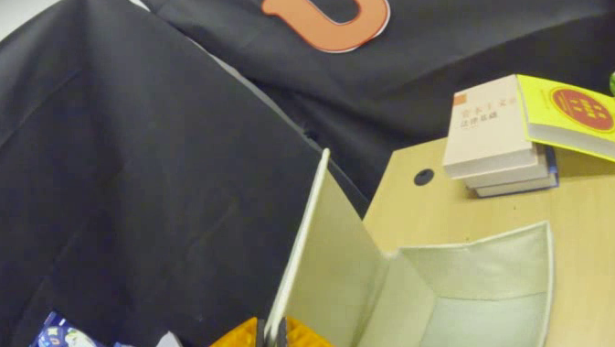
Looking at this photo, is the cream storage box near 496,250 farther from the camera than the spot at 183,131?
No.
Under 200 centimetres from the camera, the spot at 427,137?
Yes.
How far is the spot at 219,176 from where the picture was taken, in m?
Estimated at 0.874 metres.
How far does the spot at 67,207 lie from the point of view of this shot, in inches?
Maybe 25.7 inches.
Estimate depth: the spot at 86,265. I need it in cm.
67.4 centimetres.
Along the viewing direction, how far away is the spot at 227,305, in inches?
Approximately 34.9 inches.
